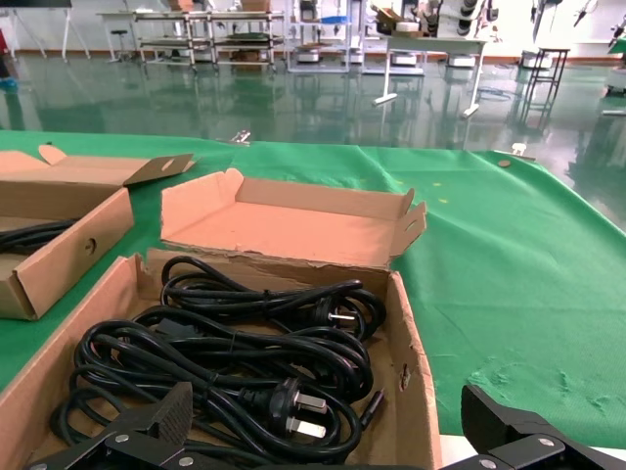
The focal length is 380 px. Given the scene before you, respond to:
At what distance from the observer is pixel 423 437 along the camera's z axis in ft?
0.643

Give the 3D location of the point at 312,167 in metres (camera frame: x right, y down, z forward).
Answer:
(-0.004, -0.112, 0.621)

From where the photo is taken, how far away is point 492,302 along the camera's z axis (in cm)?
35.3

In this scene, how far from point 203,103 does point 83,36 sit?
2907 mm

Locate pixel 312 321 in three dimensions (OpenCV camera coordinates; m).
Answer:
(-0.002, 0.066, 0.298)

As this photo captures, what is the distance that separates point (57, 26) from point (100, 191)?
20.854 ft

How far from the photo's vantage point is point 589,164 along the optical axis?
2.459 metres

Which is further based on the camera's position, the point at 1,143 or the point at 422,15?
the point at 422,15

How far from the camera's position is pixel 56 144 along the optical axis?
74.6 cm

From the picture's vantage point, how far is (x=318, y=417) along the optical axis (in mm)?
246

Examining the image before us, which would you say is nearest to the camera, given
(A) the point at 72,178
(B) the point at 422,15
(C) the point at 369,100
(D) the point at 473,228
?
(D) the point at 473,228

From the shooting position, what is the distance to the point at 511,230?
1.501ft

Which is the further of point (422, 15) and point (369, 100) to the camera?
point (369, 100)

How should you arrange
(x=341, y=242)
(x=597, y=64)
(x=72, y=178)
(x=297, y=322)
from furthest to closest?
(x=597, y=64)
(x=72, y=178)
(x=341, y=242)
(x=297, y=322)

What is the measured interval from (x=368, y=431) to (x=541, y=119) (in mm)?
3658

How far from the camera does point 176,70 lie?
4883mm

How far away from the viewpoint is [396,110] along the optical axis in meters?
3.438

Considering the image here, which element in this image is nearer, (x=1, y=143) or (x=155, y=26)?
(x=1, y=143)

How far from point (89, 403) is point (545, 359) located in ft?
1.104

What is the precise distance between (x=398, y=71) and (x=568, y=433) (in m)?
4.650

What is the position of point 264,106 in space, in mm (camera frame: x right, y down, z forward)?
(-478, -1239, 3628)

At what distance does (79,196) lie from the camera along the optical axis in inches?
18.41

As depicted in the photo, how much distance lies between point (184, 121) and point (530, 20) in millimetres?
3850
